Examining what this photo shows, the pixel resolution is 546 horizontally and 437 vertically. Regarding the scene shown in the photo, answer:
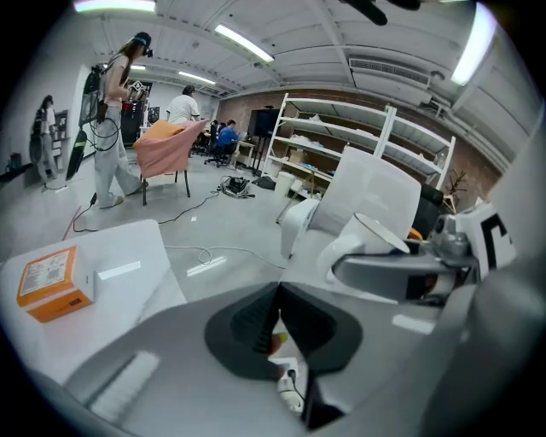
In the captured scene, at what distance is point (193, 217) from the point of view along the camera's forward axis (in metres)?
1.022

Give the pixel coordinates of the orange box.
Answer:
[53,283]

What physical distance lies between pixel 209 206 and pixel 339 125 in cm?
272.9

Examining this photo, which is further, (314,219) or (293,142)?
(293,142)

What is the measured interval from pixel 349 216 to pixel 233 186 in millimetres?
1625

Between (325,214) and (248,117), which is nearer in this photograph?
(325,214)

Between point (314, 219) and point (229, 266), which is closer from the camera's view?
point (314, 219)

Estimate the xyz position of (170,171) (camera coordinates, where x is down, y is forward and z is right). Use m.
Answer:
(-0.470, 1.035, -1.084)

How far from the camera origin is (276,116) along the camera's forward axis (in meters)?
2.498

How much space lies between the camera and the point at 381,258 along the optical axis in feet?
0.264

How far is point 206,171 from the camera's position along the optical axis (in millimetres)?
2292

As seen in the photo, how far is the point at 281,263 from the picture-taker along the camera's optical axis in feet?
2.944

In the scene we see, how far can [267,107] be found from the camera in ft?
8.685

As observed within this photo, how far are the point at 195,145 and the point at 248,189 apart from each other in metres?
3.353

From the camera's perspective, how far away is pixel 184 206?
110.7cm

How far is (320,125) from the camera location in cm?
182.4

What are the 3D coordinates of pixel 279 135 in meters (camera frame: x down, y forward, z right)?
(-1.936, 2.720, 0.041)

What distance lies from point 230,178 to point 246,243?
1288 millimetres
